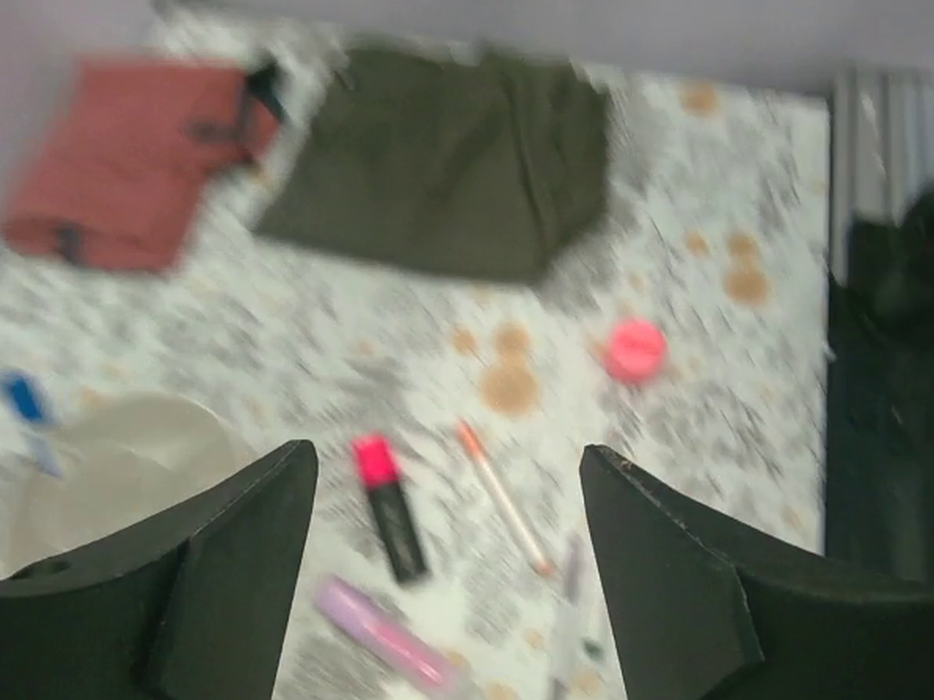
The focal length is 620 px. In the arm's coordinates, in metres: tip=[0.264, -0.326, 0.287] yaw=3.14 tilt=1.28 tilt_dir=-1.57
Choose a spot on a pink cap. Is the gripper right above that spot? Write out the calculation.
Pink cap: at (638, 346)
Spot straight below the gripper: (450, 576)
Gap right in the image ≈ 0.138 m
Gap up in the image ≈ 0.161 m
Image right, in the arm's axes = (cos(yaw), sin(yaw)) = (cos(3.14), sin(3.14)) = (-1.000, 0.002)
Image up, in the arm's axes = (-sin(yaw), cos(yaw)) = (-0.002, -1.000)
Move = gap right × image right + gap up × image up = 0.138 × (-1.000, 0.002) + 0.161 × (-0.002, -1.000) = (-0.138, -0.161) m
New position = tip + move = (0.264, -0.326) + (-0.138, -0.161) = (0.126, -0.487) m
Length of the move = √((-0.138)² + (-0.161)²) = 0.212 m
Lined up (within 0.02 m)? 0.212 ≥ 0.02, so no
